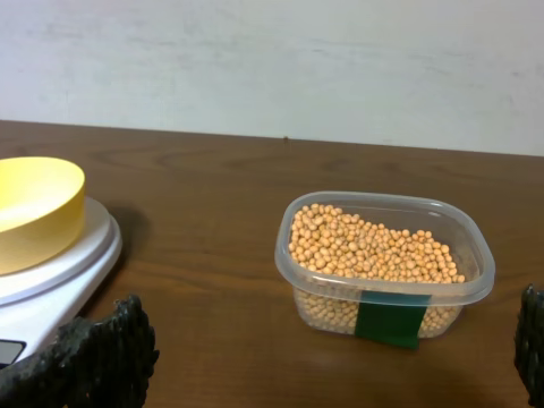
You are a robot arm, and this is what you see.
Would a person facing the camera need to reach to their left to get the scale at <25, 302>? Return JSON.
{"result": "no"}
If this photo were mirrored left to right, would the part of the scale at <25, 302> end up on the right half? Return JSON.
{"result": "yes"}
